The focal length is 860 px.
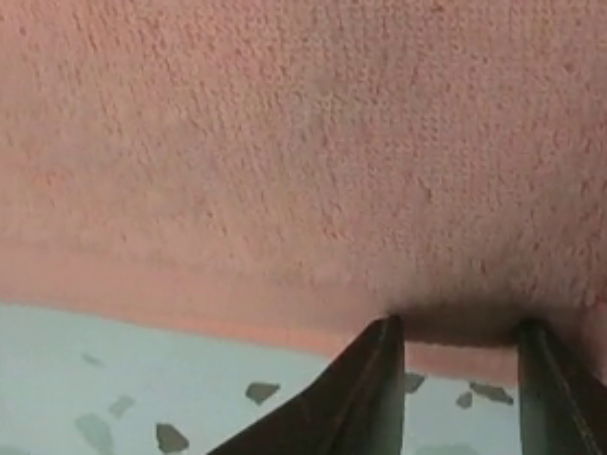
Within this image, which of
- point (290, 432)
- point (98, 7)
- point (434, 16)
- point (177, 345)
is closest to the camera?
point (290, 432)

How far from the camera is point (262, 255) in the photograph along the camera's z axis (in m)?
0.155

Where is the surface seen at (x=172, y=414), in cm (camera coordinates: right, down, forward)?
(-2.9, 4.3, 20.3)

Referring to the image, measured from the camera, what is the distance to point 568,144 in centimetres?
11.9

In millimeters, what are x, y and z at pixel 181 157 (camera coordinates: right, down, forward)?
(-20, -11, 148)

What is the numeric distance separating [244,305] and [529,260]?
57 mm

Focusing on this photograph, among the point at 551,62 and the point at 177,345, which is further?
the point at 177,345

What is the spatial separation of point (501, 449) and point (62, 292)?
94 mm

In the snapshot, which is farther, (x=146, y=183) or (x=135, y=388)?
(x=135, y=388)

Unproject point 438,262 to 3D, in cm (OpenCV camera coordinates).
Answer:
(2.2, 0.6, 14.1)

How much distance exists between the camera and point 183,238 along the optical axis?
0.159 m

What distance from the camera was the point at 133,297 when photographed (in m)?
0.176

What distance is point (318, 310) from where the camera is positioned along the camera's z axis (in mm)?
158

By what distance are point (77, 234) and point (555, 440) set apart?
106mm

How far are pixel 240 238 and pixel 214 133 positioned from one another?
0.021 metres

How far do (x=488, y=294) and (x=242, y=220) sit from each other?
0.144 ft

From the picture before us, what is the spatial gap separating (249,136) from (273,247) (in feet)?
0.072

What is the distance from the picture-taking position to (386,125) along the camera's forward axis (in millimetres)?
129

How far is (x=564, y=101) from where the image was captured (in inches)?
4.54

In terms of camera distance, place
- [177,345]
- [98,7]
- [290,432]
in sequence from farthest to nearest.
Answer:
1. [177,345]
2. [98,7]
3. [290,432]

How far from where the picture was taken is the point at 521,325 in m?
0.139

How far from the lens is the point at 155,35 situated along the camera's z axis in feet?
0.444

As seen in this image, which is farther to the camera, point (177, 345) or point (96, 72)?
point (177, 345)
